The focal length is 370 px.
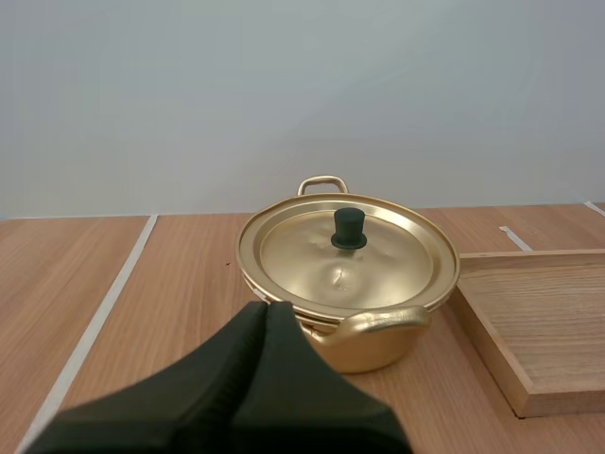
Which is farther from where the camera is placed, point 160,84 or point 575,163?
point 575,163

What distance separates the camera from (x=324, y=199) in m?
0.35

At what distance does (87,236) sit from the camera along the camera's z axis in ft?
1.45

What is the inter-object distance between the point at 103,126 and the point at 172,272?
0.639 feet

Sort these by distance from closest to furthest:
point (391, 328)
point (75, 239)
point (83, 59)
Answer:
point (391, 328) < point (83, 59) < point (75, 239)

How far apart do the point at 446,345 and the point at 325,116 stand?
11.12 inches

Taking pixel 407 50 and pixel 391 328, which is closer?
pixel 391 328

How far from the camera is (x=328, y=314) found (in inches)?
8.74

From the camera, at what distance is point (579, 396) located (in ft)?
0.78

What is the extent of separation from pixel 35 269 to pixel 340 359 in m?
0.34

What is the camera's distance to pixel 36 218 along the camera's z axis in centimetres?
47.6

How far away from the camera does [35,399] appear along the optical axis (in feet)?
0.83

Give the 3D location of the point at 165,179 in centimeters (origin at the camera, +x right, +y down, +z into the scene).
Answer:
(-17.8, -5.3, 46.3)

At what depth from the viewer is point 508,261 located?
37.3 centimetres

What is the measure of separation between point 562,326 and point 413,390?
14.9 cm

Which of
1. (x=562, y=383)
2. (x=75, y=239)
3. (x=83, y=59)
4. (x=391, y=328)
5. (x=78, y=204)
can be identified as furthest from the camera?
(x=78, y=204)

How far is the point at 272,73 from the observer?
411mm

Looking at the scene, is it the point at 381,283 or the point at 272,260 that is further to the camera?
the point at 272,260

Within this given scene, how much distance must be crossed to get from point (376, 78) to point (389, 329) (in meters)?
0.32

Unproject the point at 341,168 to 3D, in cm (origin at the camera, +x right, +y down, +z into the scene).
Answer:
(4.5, -6.8, 47.7)

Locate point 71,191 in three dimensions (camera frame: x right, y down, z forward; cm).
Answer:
(-29.7, -3.8, 46.0)

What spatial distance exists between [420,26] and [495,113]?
0.15 metres

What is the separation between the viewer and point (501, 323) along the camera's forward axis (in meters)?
0.31
